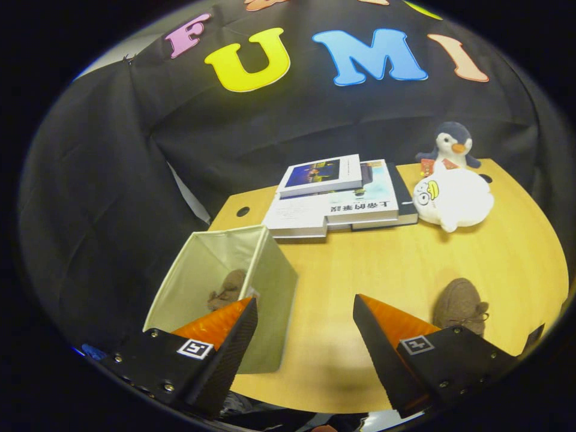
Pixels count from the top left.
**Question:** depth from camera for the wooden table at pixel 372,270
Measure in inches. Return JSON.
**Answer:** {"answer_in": 13.8}

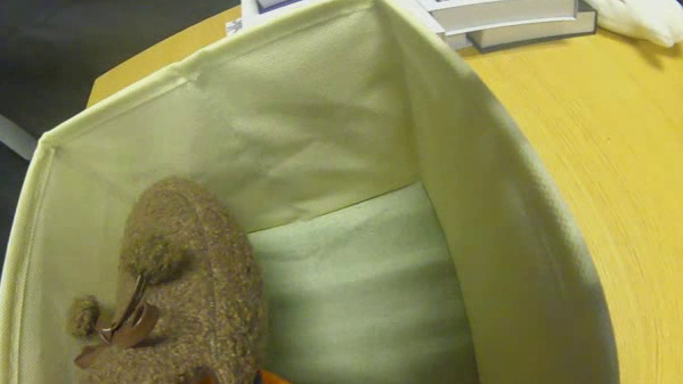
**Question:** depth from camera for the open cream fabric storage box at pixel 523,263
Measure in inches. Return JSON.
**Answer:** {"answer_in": 4.3}

